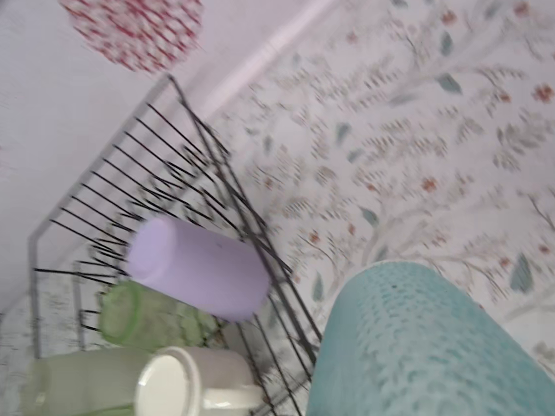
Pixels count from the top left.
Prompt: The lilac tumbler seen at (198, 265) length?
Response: 144 mm

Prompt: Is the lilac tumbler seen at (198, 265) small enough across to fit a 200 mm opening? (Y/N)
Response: Y

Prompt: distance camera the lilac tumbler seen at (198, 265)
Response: 304 mm

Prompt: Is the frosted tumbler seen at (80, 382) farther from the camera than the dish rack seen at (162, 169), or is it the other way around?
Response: the dish rack

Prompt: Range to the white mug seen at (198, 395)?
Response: 285 mm

